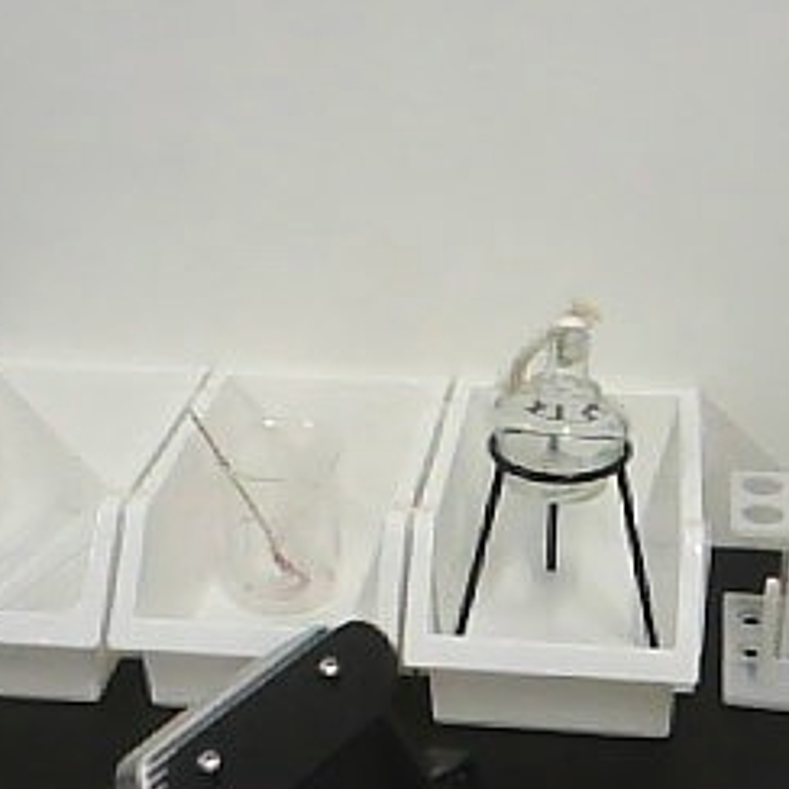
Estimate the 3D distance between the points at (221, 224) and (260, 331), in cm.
7.2
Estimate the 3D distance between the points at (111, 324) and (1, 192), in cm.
10.6
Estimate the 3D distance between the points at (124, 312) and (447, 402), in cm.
21.9
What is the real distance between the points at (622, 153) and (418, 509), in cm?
24.9
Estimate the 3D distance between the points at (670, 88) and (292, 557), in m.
0.367
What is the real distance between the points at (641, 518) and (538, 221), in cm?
20.3
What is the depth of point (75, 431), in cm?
104.3
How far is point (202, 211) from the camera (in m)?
0.987
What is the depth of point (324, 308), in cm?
101.0
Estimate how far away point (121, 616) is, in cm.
85.0
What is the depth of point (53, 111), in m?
0.972
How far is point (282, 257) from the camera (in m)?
0.996
